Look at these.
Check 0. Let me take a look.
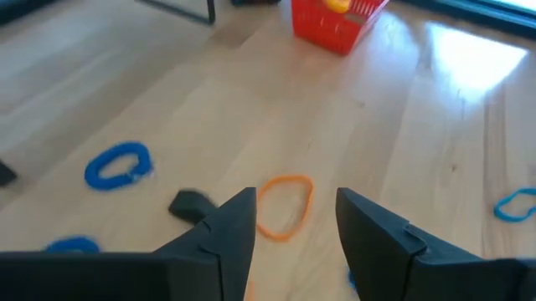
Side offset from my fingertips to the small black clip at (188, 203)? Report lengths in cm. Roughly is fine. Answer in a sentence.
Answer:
Lining my fingers up with the small black clip at (188, 203) takes a sideways move of 8 cm to the left.
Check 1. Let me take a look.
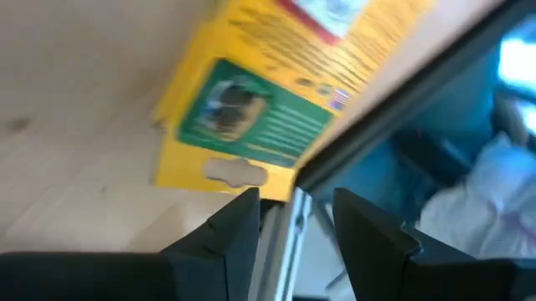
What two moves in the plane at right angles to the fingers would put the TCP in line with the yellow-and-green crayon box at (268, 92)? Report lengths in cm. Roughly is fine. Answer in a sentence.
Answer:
The in-plane displacement between the gripper axis and the yellow-and-green crayon box at (268, 92) amounts to 1 cm to the left and 4 cm up.
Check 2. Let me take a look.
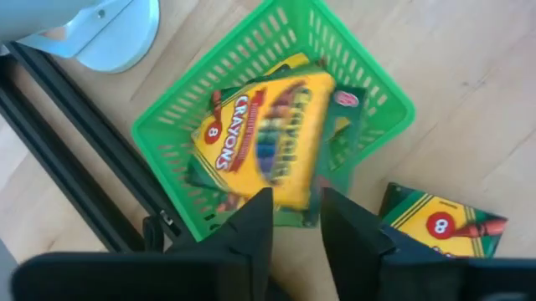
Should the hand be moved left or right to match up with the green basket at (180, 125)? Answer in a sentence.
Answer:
Relative to the end effector, the green basket at (180, 125) falls on the left.
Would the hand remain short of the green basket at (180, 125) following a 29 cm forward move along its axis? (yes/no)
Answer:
no
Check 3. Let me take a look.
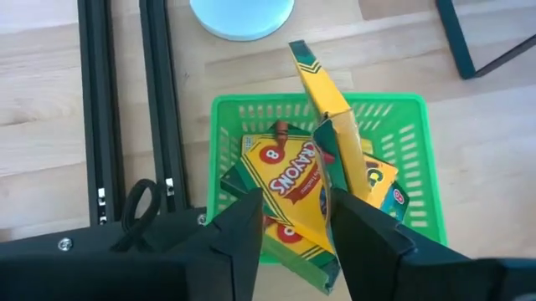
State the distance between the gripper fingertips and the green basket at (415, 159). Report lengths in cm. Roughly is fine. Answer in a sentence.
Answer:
The green basket at (415, 159) sits 13 cm from the gripper's fingertips.
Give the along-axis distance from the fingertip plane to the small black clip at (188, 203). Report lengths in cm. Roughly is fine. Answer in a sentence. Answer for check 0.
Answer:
For the fingertips to be even with the small black clip at (188, 203), the arm must advance 10 cm.
